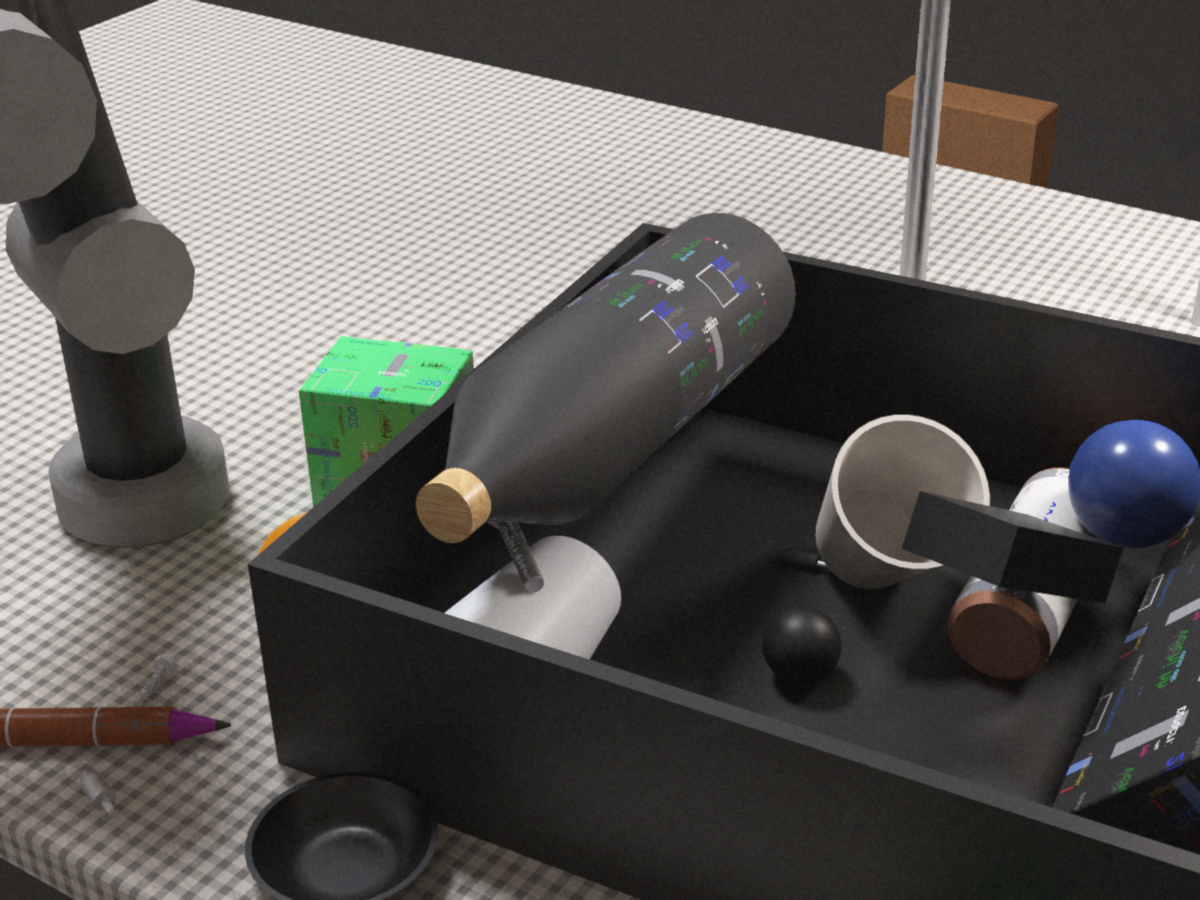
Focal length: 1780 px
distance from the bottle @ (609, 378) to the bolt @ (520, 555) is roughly 10 centimeters
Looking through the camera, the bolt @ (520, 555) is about 87 centimeters away.
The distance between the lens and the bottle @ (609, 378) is 85 centimeters.
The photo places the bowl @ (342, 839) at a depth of 82 centimeters.
